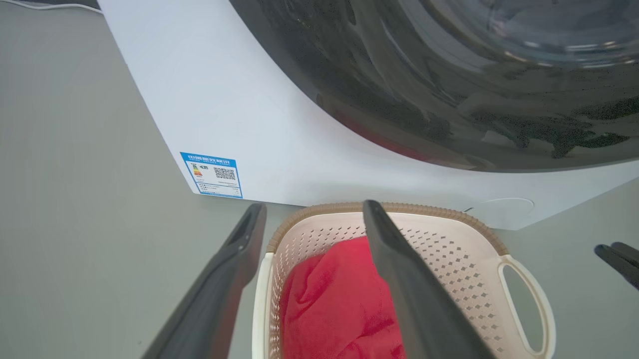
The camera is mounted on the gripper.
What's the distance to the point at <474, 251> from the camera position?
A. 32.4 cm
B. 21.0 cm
A
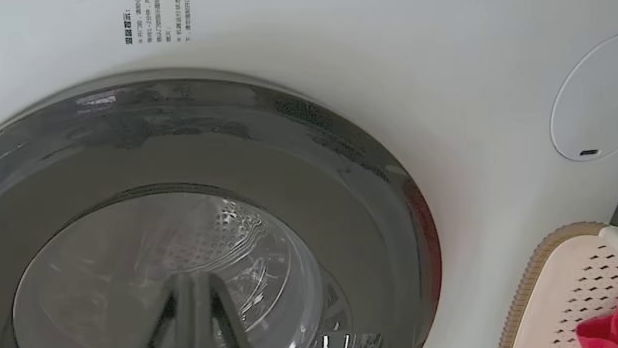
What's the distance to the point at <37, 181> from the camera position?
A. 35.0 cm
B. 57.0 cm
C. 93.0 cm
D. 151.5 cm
A
